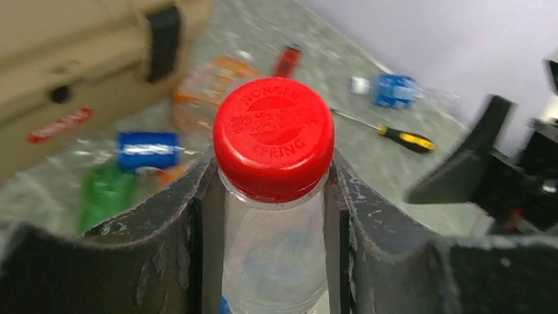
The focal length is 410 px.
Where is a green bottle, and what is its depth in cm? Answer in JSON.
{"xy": [109, 187], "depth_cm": 49.5}
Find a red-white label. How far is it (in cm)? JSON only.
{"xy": [72, 120], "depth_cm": 52.1}
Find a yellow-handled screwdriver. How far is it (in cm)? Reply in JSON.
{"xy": [412, 140], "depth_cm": 73.2}
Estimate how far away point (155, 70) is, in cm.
54.0
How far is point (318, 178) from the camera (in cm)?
10.9
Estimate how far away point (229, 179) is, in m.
0.106
